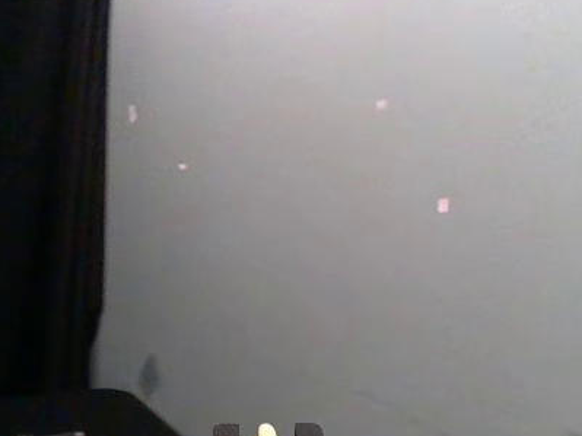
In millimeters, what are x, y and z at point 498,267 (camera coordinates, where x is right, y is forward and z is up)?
(152, 436, -37)

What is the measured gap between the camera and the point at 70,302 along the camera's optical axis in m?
0.97

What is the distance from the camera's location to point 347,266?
1.813ft

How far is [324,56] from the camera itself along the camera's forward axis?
1.935 ft

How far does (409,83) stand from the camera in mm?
506

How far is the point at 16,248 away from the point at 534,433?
0.84m

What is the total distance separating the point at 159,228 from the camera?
84.6 cm

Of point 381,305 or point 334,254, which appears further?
point 334,254

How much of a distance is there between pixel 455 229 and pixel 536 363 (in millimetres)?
116

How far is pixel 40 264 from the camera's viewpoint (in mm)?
973

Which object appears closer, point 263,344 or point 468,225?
point 468,225

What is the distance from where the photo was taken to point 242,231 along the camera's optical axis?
686mm

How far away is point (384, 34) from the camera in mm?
530

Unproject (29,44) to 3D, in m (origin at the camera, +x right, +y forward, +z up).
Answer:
(-0.430, 0.930, 0.286)

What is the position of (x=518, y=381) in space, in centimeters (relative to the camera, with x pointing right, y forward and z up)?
(16.2, 41.7, -11.8)

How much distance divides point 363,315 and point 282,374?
14.0 centimetres

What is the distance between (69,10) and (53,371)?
2.046 ft

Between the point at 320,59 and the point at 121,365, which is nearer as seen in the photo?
the point at 320,59

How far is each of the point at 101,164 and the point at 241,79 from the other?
40.9 centimetres

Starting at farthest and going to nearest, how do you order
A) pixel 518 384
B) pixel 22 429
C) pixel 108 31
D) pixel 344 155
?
pixel 108 31 > pixel 22 429 > pixel 344 155 > pixel 518 384

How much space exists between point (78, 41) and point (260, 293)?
0.60 metres

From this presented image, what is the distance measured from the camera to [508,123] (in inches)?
17.11

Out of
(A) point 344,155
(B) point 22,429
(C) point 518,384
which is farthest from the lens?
(B) point 22,429
